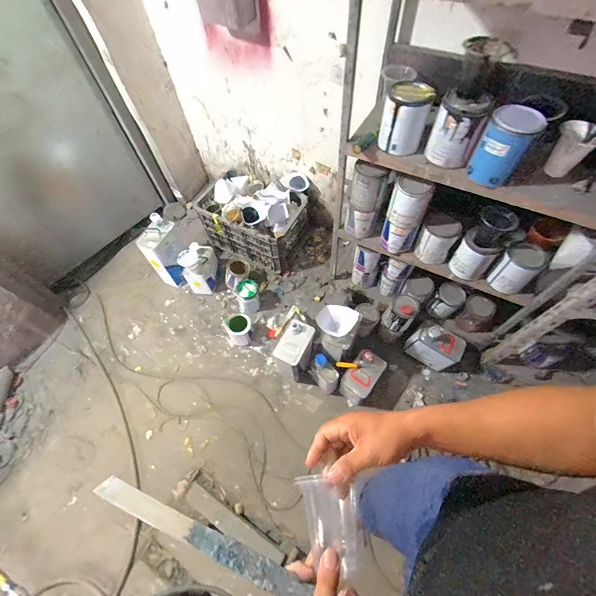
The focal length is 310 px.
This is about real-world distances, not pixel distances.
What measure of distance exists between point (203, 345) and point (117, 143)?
3.448ft

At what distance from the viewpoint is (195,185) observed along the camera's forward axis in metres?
1.883

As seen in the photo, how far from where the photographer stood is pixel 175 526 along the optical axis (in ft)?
1.240

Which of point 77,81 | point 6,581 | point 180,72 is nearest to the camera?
point 6,581

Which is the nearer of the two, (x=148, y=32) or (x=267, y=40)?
(x=267, y=40)

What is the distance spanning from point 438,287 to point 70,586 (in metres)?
1.664

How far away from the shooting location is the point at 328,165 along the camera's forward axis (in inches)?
54.97

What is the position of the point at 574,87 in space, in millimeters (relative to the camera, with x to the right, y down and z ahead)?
(741, -564, 826)

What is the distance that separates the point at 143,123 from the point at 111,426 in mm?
1379

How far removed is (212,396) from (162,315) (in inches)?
19.81

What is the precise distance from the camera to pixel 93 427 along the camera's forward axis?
1.276 metres

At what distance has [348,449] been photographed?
15.84 inches

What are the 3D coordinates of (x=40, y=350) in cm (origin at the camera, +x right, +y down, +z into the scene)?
(-119.2, 24.3, 142.4)

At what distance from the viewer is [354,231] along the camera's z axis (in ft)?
3.590

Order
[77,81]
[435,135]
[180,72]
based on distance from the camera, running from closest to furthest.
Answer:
[435,135] → [77,81] → [180,72]

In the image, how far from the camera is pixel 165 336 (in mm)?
1465

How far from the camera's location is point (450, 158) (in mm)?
745

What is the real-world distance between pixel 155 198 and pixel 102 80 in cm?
59.7

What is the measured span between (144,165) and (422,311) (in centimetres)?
156.9

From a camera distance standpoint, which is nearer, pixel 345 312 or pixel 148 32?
pixel 345 312

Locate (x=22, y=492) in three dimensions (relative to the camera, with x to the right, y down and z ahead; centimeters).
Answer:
(-104.0, 73.1, 116.1)

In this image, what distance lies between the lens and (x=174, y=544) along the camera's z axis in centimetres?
107.1

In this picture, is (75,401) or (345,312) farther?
(75,401)
